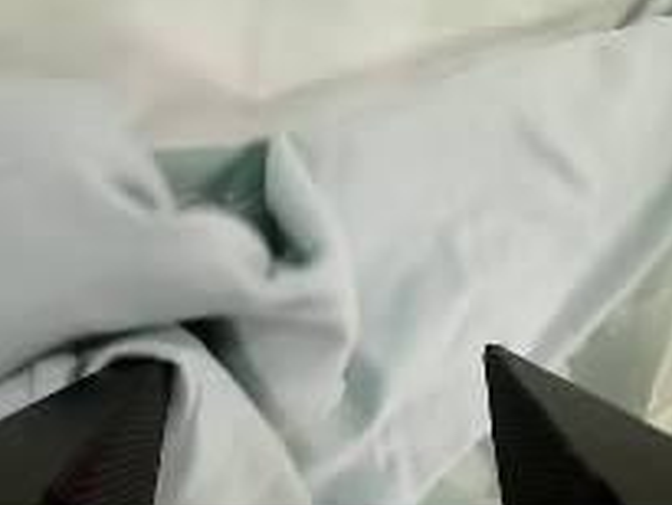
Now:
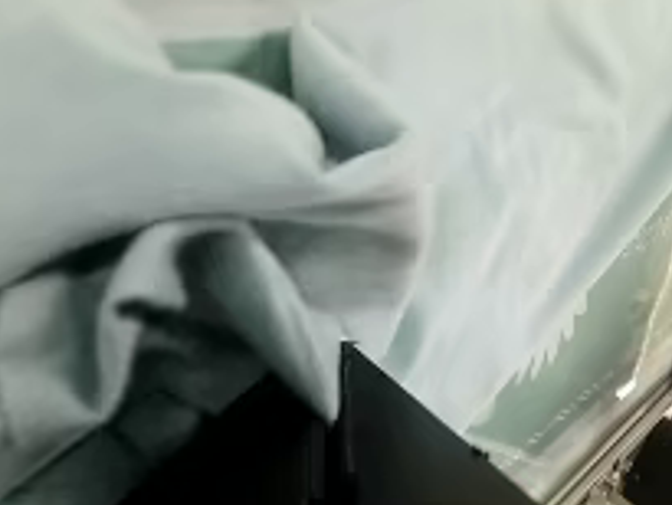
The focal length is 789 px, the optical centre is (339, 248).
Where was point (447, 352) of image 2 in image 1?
[427, 414]
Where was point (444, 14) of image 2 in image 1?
[422, 125]
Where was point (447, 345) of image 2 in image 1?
[427, 408]
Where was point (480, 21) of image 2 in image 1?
[457, 129]
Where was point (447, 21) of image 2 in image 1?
[426, 130]
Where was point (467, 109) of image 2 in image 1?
[445, 203]
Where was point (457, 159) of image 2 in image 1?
[435, 245]
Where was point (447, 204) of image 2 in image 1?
[426, 284]
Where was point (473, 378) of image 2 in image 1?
[454, 440]
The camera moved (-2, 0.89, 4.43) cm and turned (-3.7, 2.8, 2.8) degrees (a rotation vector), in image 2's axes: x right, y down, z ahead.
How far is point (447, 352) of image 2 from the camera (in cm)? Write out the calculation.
In image 1: (427, 414)
Lens distortion: small
With the camera's turn undone = (427, 414) rotated by (3.7, -2.8, -2.8) degrees = (394, 357)
Disparity in x = 394 - 447 = -53 px
Pixels from centre = 394 - 339 = 55 px
Depth = (focal length × move right - pixels from centre × move ahead) / disparity = (789 × (-2) - 55 × 4.43) / (-53) = (-1578 - 243.65) / (-53) = -1821.65 / (-53) = 34.4 cm
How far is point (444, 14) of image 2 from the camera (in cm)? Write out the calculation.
In image 1: (422, 125)
Lens distortion: small
With the camera's turn undone = (422, 125) rotated by (3.7, -2.8, -2.8) degrees = (377, 70)
Disparity in x = 377 - 444 = -67 px
Pixels from centre = 377 - 339 = 38 px
Depth = (focal length × move right - pixels from centre × move ahead) / disparity = (789 × (-2) - 38 × 4.43) / (-67) = (-1578 - 168.34) / (-67) = -1746.34 / (-67) = 26.1 cm
